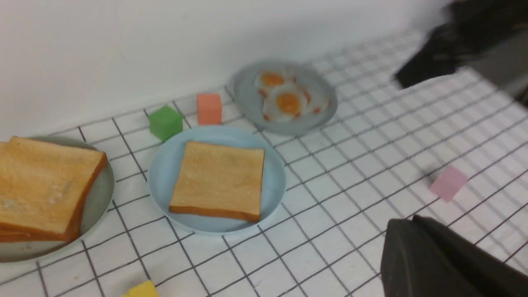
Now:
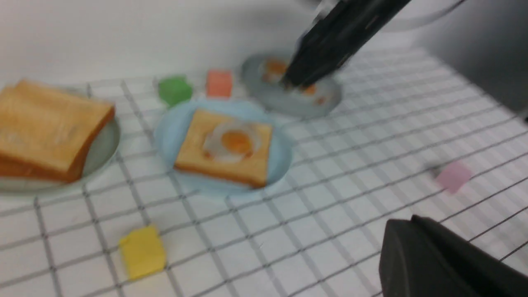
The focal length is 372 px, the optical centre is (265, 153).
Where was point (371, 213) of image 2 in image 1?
[367, 233]
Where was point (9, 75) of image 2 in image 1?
[0, 130]
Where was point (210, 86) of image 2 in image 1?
[200, 112]
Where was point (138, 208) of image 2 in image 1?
[137, 257]
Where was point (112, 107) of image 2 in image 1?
[104, 154]
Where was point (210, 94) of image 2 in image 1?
[200, 121]
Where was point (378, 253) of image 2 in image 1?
[376, 275]
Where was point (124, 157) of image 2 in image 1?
[120, 205]
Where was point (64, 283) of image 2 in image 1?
out of view
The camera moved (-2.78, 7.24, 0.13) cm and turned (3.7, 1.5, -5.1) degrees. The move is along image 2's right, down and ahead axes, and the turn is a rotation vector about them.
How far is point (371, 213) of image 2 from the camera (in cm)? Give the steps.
Match in image 1: (367, 233)
Lens distortion: small
Corrected for the turn = (367, 233) rotated by (-3.7, -1.5, 5.1) degrees = (350, 266)
Parallax in y = 266 - 213 = 53 px
Pixels from centre = 266 - 153 = 113 px
Depth = (focal length × move down - pixels from centre × move ahead) / parallax = (372 × 7.24 - 113 × 0.13) / 53 = (2693.28 - 14.69) / 53 = 2678.59 / 53 = 50.5 cm
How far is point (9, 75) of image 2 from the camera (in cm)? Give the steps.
Match in image 1: (0, 130)
Lens distortion: small
Corrected for the turn = (0, 130) rotated by (-3.7, -1.5, 5.1) degrees = (-12, 130)
Parallax in y = 130 - 75 = 55 px
Pixels from centre = 130 - 153 = -23 px
Depth = (focal length × move down - pixels from centre × move ahead) / parallax = (372 × 7.24 - (-23) × 0.13) / 55 = (2693.28 - (-2.99)) / 55 = 2696.27 / 55 = 49.0 cm
